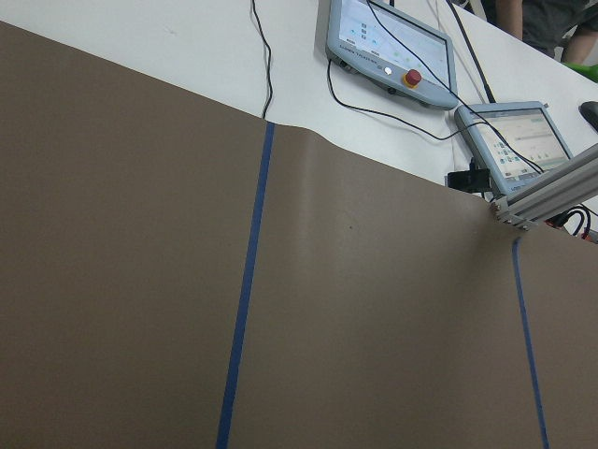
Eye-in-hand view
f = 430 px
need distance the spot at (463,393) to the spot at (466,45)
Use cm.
86.2

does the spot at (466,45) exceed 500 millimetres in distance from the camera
Yes.

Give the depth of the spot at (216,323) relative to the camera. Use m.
0.413

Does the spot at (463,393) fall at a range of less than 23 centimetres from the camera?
No.

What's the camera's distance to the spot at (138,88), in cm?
48.4

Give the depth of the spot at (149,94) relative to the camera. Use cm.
48.7

